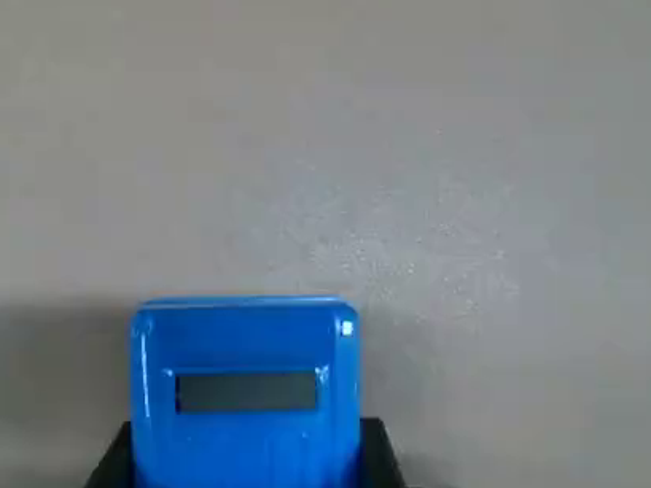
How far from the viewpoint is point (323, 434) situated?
0.129m

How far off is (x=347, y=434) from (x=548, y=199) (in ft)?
0.305

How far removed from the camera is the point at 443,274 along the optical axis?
17.4 centimetres

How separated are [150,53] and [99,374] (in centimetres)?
9.1

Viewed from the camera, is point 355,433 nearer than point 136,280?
Yes

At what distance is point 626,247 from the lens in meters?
0.180

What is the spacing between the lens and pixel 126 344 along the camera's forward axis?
165 mm

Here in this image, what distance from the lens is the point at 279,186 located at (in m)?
0.172

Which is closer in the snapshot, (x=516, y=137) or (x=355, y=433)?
(x=355, y=433)

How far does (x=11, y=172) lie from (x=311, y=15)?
0.315ft

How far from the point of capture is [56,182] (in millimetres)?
167

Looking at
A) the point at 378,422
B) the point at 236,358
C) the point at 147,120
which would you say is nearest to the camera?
the point at 236,358

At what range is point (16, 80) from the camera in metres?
0.168

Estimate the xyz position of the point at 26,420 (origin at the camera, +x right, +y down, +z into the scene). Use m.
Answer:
(-0.080, 0.047, 0.160)

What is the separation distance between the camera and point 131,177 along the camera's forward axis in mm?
169

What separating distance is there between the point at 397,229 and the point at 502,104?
0.159ft

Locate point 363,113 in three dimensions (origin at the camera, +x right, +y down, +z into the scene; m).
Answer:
(0.011, -0.037, 0.177)

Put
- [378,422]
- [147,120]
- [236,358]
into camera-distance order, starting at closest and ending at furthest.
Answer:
[236,358] < [378,422] < [147,120]

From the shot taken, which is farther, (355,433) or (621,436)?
(621,436)

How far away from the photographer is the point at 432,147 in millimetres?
177

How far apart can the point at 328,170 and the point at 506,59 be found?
6.3 cm

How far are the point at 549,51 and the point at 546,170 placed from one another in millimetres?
36

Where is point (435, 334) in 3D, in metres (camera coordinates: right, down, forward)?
(0.030, 0.025, 0.173)
